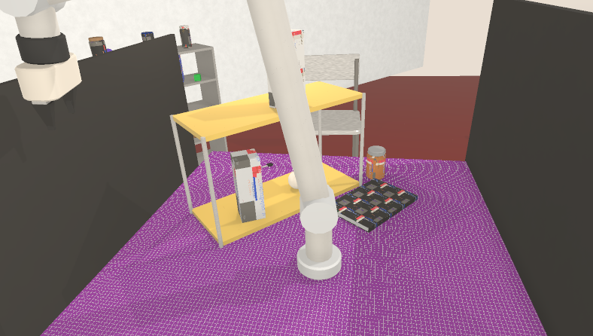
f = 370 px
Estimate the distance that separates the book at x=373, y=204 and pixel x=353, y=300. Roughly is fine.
Approx. 35 centimeters.
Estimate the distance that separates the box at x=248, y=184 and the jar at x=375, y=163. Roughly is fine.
Approx. 44 centimeters.
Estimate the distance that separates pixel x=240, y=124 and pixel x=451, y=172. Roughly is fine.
Approx. 75 centimeters.
